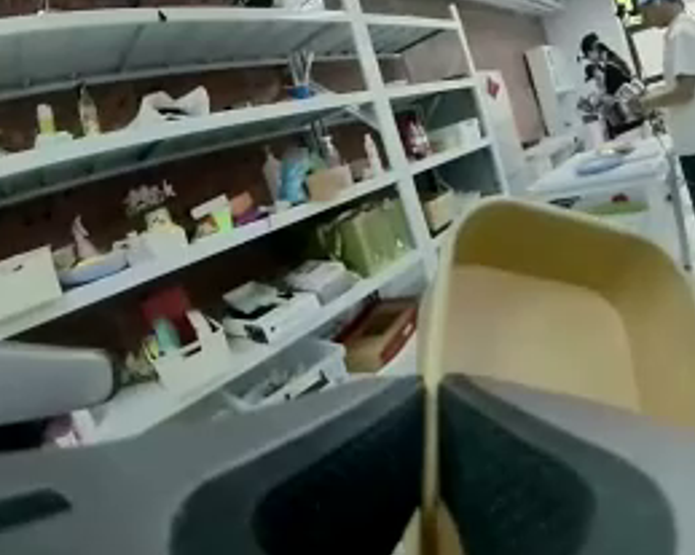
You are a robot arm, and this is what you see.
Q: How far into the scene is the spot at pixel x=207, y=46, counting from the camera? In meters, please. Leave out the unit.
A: 1.63
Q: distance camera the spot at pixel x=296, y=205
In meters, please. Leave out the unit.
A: 1.60
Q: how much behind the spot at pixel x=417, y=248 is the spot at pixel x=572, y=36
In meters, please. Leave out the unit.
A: 2.03
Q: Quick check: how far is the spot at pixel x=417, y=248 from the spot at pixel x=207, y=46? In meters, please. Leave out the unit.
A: 1.39
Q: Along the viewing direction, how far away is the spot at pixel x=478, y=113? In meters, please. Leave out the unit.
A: 2.48
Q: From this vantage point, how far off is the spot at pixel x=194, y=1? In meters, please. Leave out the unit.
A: 1.82
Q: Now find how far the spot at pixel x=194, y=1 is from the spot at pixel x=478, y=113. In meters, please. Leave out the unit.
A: 1.92
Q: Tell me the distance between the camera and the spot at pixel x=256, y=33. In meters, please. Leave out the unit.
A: 1.62
